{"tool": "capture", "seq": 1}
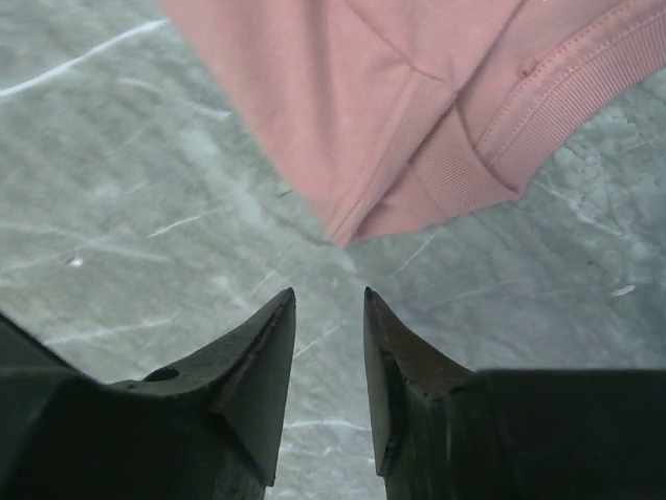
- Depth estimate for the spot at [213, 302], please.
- about 21.4 centimetres
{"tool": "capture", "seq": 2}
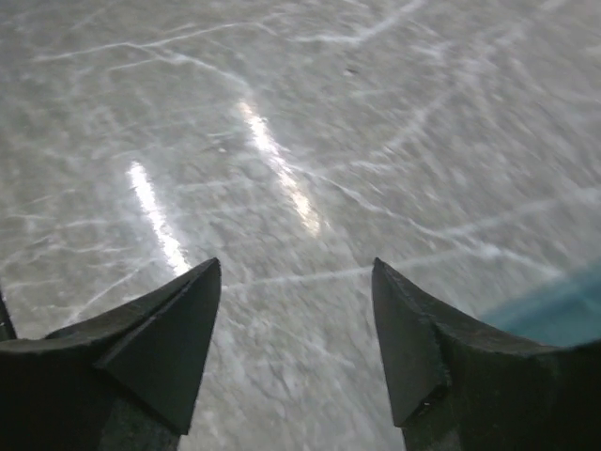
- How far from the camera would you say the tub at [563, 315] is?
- about 33.7 centimetres
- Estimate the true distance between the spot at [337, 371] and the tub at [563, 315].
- about 21.5 centimetres
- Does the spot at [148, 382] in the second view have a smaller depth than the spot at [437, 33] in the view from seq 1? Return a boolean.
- true
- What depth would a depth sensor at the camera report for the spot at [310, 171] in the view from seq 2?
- about 37.3 centimetres
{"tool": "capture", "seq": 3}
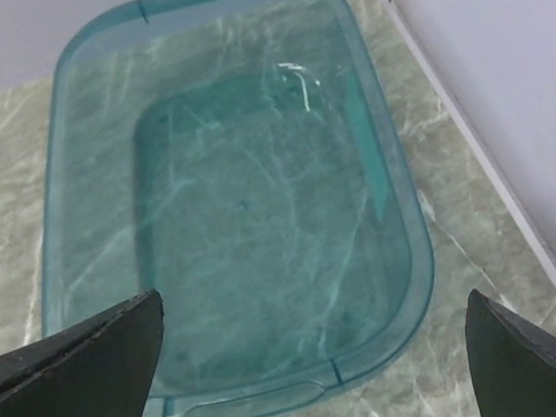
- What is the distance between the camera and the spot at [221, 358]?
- about 39.4 centimetres
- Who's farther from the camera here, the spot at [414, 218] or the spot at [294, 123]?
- the spot at [294, 123]
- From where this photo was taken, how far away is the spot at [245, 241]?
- about 44.1 centimetres
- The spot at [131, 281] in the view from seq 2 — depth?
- about 35.4 centimetres
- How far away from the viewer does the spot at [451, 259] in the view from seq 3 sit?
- about 39.9 centimetres
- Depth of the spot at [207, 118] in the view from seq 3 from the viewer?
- about 51.7 centimetres
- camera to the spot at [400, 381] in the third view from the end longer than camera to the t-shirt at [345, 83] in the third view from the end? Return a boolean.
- false
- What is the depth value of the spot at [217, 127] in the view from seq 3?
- about 50.9 centimetres
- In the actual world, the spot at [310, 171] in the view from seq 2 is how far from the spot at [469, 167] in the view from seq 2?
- about 16.0 centimetres
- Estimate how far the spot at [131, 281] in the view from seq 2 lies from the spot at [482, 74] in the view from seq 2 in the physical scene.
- about 41.7 centimetres
